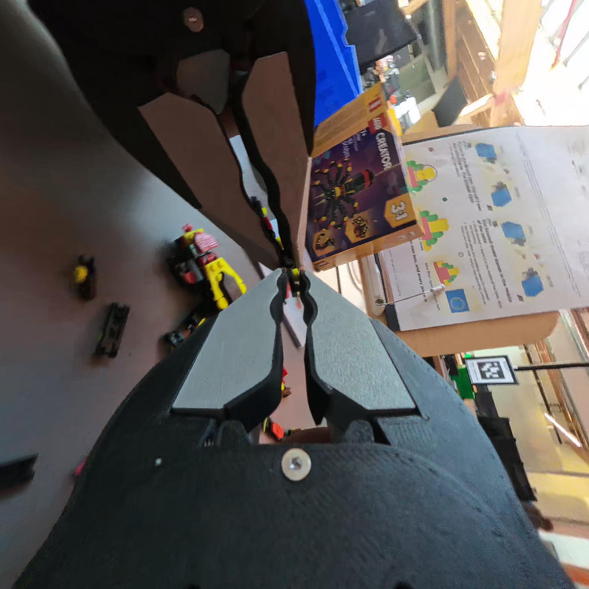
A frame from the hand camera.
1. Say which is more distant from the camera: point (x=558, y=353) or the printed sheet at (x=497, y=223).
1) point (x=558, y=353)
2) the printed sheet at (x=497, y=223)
1)
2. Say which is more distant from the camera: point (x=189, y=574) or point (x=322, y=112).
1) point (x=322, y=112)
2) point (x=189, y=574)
1)
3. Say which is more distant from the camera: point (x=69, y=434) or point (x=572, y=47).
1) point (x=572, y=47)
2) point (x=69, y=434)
1)
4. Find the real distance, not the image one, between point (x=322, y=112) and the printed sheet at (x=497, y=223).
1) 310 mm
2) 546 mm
1)
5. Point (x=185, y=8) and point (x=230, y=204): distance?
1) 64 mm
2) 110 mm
1)
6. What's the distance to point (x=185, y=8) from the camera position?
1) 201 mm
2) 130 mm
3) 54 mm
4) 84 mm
4)
